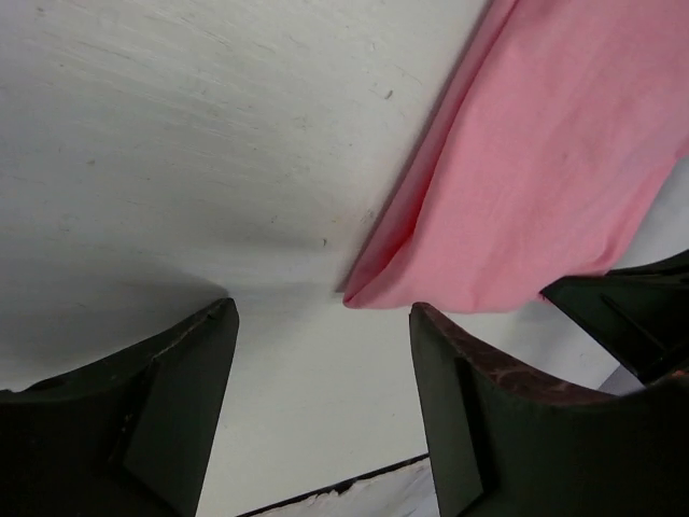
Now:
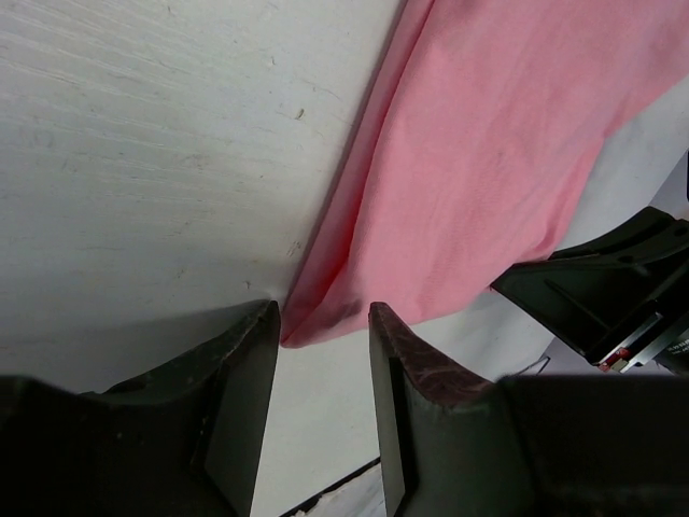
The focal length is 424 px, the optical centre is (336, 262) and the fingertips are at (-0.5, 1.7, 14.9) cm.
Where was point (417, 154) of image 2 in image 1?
[485, 144]
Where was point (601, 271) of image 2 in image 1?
[661, 291]
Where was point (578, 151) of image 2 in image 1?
[647, 167]
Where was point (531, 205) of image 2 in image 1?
[592, 214]
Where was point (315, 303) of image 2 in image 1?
[378, 270]
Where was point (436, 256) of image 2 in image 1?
[493, 249]
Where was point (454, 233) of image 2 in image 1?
[513, 228]
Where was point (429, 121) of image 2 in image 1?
[499, 112]
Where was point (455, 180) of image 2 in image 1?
[519, 174]
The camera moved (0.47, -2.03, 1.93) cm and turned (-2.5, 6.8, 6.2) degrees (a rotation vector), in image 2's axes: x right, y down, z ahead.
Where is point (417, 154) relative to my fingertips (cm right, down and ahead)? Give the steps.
Match in image 1: (485, 144)
Lens distortion: small
Corrected for the turn = (485, 144) rotated by (2.5, -6.8, -6.2) degrees = (418, 115)
Disparity in y = 115 - 154 = -39 px
Pixels from centre = 115 - 262 = -147 px
Depth = (focal length * move down - pixels from centre * move ahead) / disparity = (424 * (-2.03) - (-147) * 1.93) / (-39) = (-860.72 - (-283.71)) / (-39) = -577.01 / (-39) = 14.8 cm
Right of the camera = (x - centre x) * depth / focal length = (417 - 336) * 14.8 / 424 = 2.8 cm
Down from the camera = (y - centre y) * depth / focal length = (154 - 262) * 14.8 / 424 = -3.8 cm
From the fingertips = (right, down, depth) - fingertips = (2.8, -3.8, 14.8) - (-0.5, 1.7, 14.9) = (3.3, -5.5, -0.1) cm
Between the fingers? no
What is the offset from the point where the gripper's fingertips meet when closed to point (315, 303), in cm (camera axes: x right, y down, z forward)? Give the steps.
Match in image 1: (378, 270)
Lens distortion: small
Corrected for the turn = (378, 270) rotated by (2.5, -6.8, -6.2) degrees = (327, 250)
Disparity in y = 250 - 303 = -53 px
Pixels from centre = 250 - 262 = -12 px
Depth = (focal length * move down - pixels from centre * move ahead) / disparity = (424 * (-2.03) - (-12) * 1.93) / (-53) = (-860.72 - (-23.16)) / (-53) = -837.56 / (-53) = 15.8 cm
Right of the camera = (x - centre x) * depth / focal length = (315 - 336) * 15.8 / 424 = -0.8 cm
Down from the camera = (y - centre y) * depth / focal length = (303 - 262) * 15.8 / 424 = 1.5 cm
From the fingertips = (right, down, depth) - fingertips = (-0.8, 1.5, 15.8) - (-0.5, 1.7, 14.9) = (-0.3, -0.2, 0.9) cm
Between the fingers? maybe
